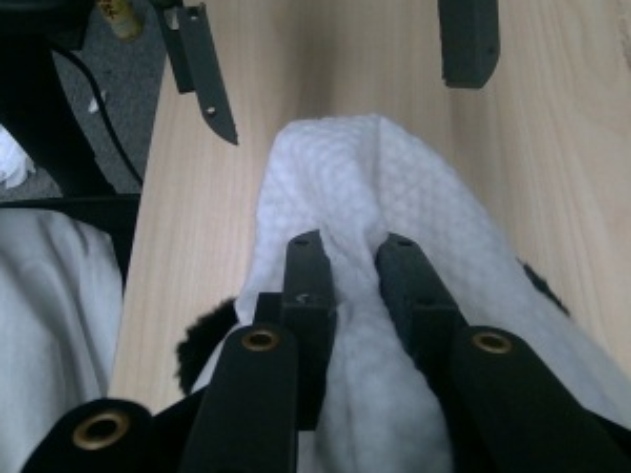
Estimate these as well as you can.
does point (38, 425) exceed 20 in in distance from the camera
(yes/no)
No

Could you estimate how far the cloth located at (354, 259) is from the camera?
4.0 in

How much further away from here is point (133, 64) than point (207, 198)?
33.3 in

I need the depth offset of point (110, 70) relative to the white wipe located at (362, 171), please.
38.0 in

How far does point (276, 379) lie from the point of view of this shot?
2.4 in

